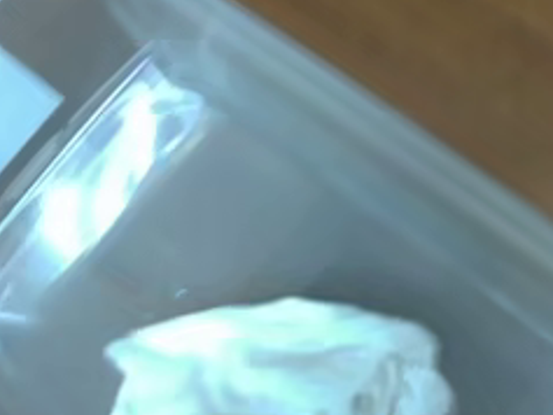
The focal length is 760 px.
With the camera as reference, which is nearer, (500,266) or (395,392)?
(395,392)

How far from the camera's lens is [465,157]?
340mm

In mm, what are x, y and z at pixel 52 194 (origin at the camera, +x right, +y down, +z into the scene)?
(-104, -6, 380)

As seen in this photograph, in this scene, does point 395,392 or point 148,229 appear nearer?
point 395,392

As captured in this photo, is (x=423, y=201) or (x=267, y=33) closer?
(x=267, y=33)

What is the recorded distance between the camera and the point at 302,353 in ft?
0.997

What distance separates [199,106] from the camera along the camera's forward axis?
1.235 ft

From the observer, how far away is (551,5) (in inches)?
13.78

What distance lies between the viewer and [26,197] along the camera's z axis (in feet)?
1.249

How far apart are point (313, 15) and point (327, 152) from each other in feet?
0.241

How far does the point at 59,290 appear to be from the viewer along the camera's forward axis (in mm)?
367

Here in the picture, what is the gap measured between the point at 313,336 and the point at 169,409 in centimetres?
6.8

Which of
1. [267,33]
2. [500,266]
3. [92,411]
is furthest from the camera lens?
[92,411]

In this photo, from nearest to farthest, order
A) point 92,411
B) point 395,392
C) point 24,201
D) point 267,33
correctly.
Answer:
point 267,33, point 395,392, point 92,411, point 24,201

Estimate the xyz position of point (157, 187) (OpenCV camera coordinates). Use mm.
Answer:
(-54, -9, 370)

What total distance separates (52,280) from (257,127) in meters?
0.118

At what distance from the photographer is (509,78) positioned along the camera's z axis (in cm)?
34.5

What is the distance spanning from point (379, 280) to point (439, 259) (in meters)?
0.028

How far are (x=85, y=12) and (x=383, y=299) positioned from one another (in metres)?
0.174

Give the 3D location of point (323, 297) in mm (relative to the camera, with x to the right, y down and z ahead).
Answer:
(21, 40, 336)

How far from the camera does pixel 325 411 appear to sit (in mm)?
298

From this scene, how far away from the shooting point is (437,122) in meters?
0.348

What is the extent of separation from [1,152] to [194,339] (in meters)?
0.122
